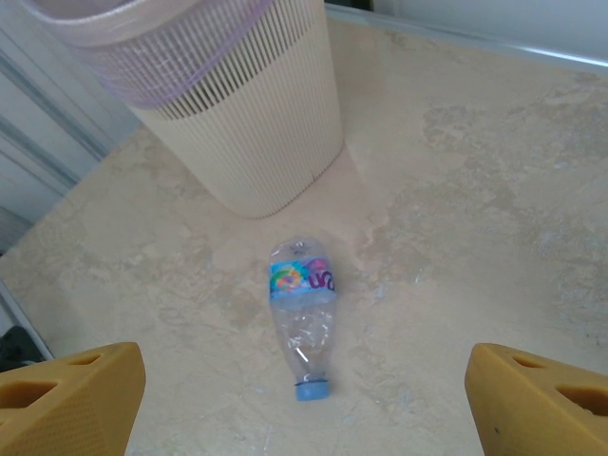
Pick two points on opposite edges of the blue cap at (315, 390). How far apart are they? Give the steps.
Real size: about 3.2 cm
Opposite edges: (295, 393), (329, 388)
Apparent size = sqrt((329 - 295)^2 + (393 - 388)^2) = 34 px
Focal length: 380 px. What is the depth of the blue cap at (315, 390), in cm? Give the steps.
Depth = focal length * real size / apparent size = 380 * 3.2 / 34 = 35.8 cm
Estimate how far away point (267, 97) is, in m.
0.373
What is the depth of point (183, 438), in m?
0.390
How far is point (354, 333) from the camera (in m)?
0.397
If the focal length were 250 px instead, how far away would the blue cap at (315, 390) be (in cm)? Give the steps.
Depth = focal length * real size / apparent size = 250 * 3.2 / 34 = 23.5 cm
